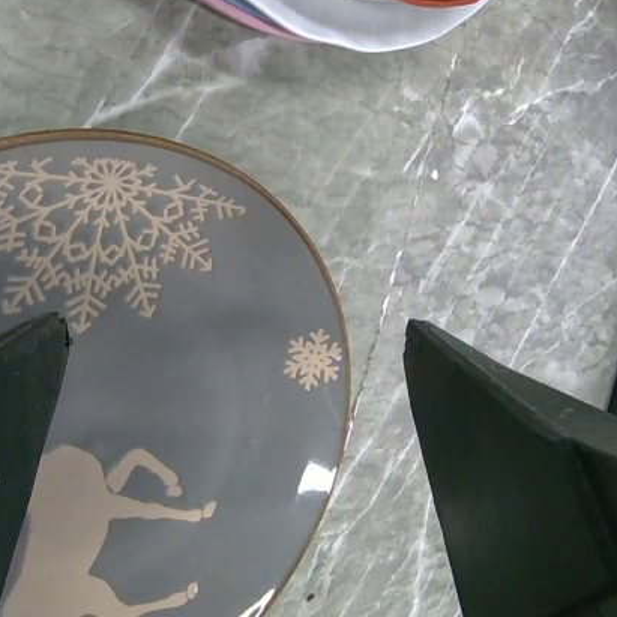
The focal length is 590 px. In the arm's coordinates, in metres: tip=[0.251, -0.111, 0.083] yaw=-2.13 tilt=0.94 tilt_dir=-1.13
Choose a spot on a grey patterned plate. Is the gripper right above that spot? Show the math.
Grey patterned plate: at (110, 349)
Where the gripper would land: (131, 291)
Error right in the picture ≈ -0.008 m
Error up in the picture ≈ -0.020 m
Picture right, in the arm's axes = (cos(yaw), sin(yaw)) = (cos(-2.13), sin(-2.13)) = (-0.531, -0.848)
Picture up, in the arm's axes = (-sin(yaw), cos(yaw)) = (0.848, -0.531)
Move = error right × picture right + error up × picture up = -0.008 × (-0.531, -0.848) + (-0.020) × (0.848, -0.531) = (-0.013, 0.017) m
New position = tip + move = (0.251, -0.111) + (-0.013, 0.017) = (0.238, -0.094) m
Length of the move = √((-0.013)² + 0.017²) = 0.021 m
Lined up (within 0.02 m)? 0.021 ≥ 0.02, so no
